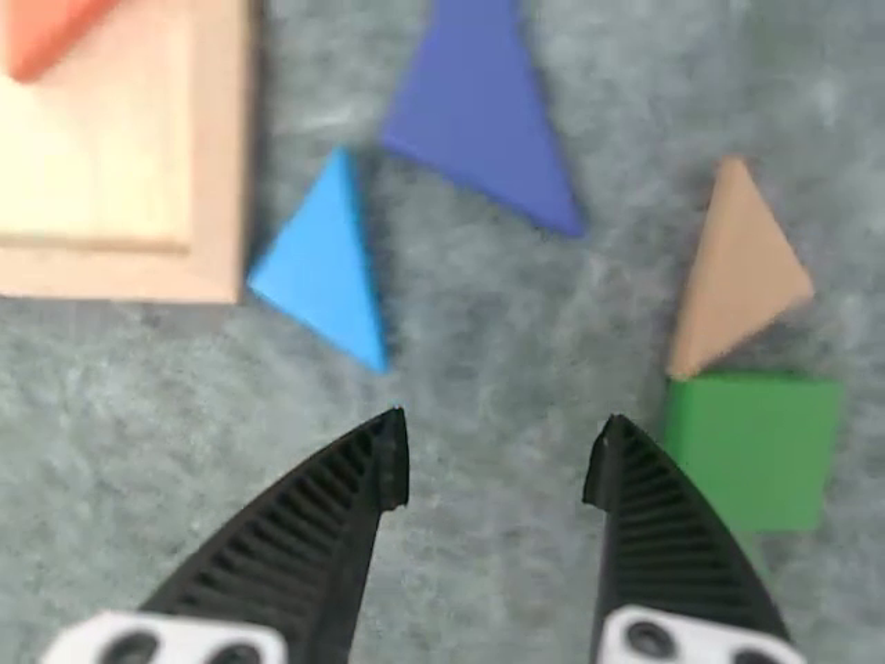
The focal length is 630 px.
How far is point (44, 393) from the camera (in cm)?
14.1
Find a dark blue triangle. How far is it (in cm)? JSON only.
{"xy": [480, 115], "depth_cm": 12.6}
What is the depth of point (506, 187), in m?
0.13
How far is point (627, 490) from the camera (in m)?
0.10
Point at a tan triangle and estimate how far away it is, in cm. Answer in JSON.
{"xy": [733, 270], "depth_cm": 13.3}
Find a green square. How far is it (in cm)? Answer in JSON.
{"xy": [750, 447], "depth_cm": 13.7}
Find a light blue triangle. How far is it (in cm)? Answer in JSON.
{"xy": [324, 262], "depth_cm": 12.9}
